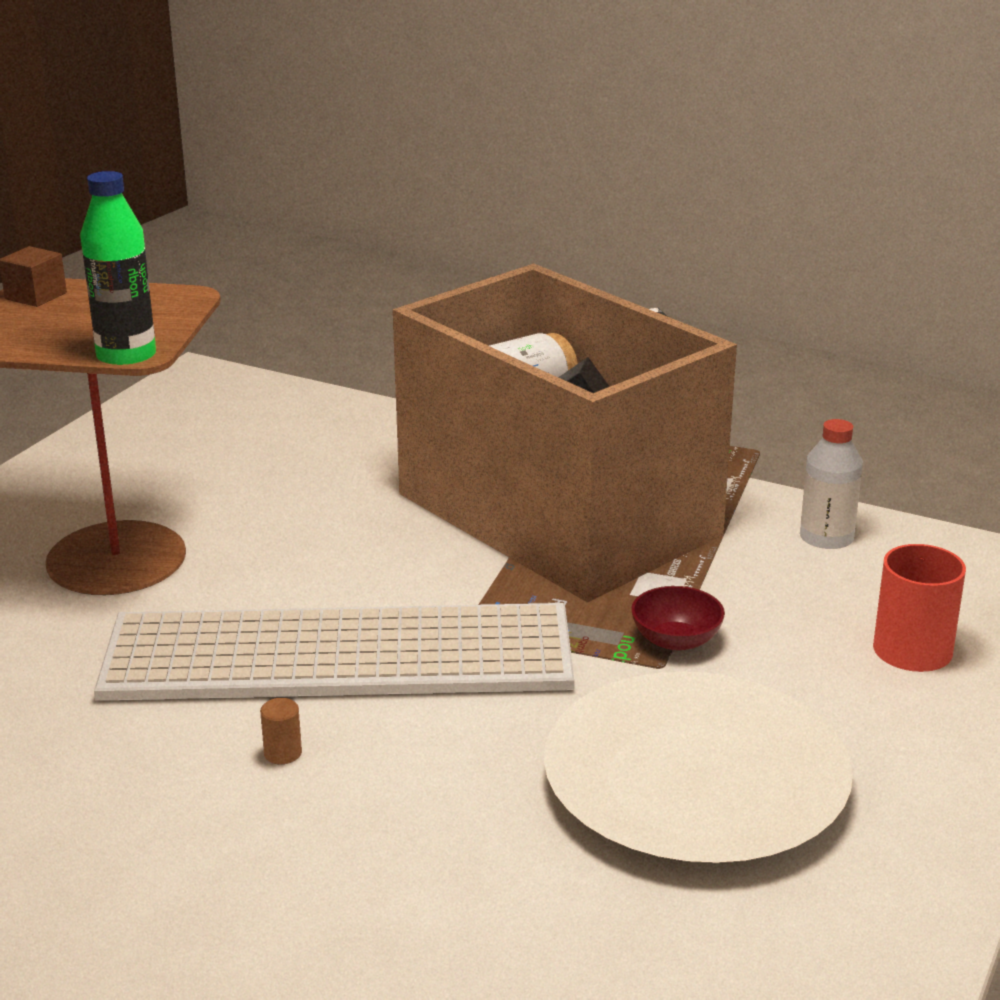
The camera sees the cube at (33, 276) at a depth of 5 feet.
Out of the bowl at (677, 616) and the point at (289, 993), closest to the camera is the point at (289, 993).
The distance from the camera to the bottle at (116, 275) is 5 feet.
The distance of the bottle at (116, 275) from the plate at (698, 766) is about 2 feet.
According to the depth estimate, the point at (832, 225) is 13 feet from the camera.
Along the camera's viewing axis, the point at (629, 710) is 5 feet out.
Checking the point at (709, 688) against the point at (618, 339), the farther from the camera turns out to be the point at (618, 339).
